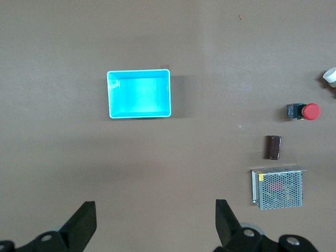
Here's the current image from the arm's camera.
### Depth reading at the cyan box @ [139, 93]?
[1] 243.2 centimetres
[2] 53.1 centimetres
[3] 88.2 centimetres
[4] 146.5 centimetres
[2]

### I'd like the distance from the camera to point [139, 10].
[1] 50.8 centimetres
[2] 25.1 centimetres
[1]

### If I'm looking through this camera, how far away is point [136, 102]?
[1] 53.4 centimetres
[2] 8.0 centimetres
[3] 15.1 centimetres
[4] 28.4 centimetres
[1]

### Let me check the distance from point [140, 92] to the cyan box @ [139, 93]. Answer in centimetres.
0.3 centimetres

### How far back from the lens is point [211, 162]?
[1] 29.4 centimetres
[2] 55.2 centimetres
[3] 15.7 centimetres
[2]

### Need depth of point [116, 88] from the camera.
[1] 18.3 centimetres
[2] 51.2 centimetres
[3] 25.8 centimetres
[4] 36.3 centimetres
[2]

